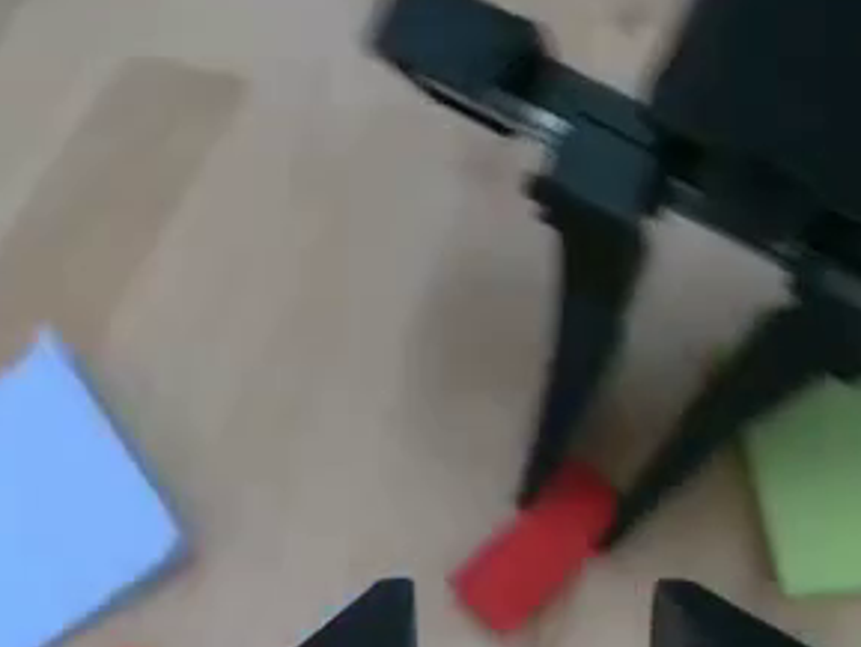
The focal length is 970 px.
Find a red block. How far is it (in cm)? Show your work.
Location: (534, 547)
Edge pixels: (472, 616), (607, 481)
Span in the image = √((607 - 472)² + (616 - 481)²) = 191 px
Actual span ≈ 4.8 cm
Depth = focal length × actual span / span in the image = 970 × 4.8 / 191 = 24.4 cm
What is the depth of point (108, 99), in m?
0.321
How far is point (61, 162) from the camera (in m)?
0.309
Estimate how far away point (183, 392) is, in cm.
26.8
